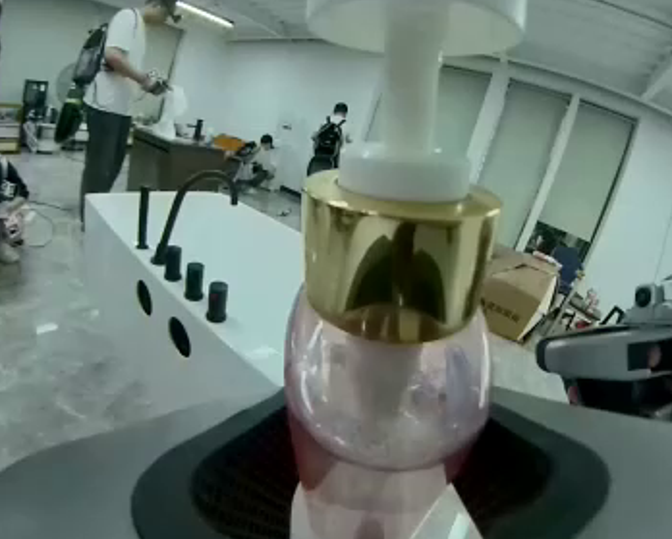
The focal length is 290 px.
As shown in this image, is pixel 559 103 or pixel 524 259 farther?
pixel 559 103

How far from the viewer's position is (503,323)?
6.936 feet

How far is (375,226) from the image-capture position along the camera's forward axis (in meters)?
0.05

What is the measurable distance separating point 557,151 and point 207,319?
3865 millimetres

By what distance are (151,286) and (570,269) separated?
11.724ft

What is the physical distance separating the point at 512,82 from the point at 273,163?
12.185 ft

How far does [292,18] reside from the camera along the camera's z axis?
382.6cm

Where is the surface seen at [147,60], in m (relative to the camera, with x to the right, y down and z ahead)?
(-3.578, -3.732, 4.185)

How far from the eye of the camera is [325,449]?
69mm

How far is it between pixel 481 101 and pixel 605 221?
7.000 feet

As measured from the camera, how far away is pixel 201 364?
67.7 cm

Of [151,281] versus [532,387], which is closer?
[151,281]

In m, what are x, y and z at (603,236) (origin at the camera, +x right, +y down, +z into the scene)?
(3.060, -0.327, 2.555)

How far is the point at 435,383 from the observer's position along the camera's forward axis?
0.06m

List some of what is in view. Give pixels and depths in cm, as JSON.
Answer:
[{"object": "bottle", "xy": [387, 381], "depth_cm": 6.0}]

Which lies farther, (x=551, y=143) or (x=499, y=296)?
(x=551, y=143)

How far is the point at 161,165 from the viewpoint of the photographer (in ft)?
6.07

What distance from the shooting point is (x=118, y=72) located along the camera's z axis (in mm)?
1393
